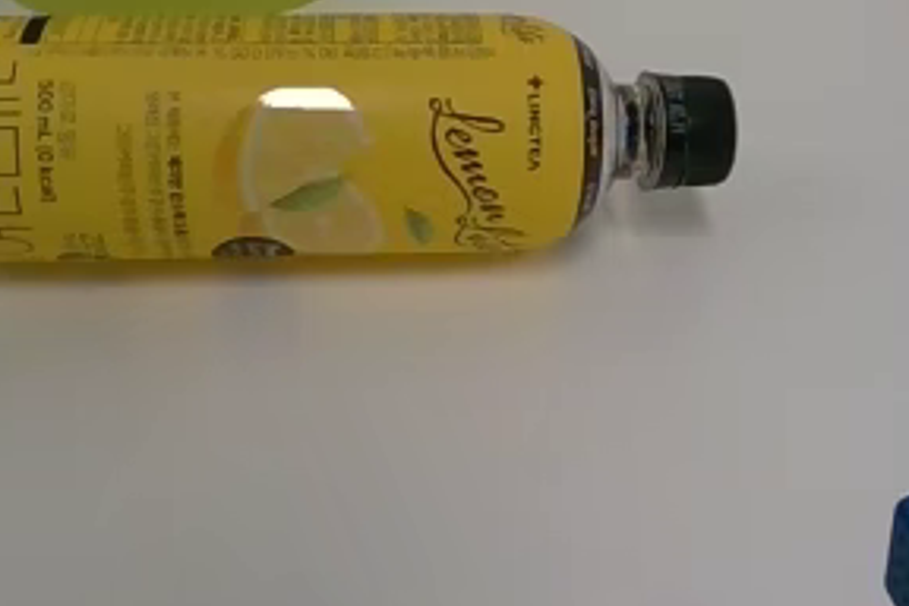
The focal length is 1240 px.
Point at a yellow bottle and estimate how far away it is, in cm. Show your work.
Pixel: (326, 134)
Edge pixels: (326, 14), (329, 253)
Size in pixels = sqrt((329 - 326)^2 + (253 - 14)^2) = 239 px
Actual size: about 6.1 cm
Distance = focal length * actual size / size in pixels = 1240 * 6.1 / 239 = 31.6 cm
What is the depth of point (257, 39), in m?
0.308
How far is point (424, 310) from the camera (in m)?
0.322
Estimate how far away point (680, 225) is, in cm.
35.9
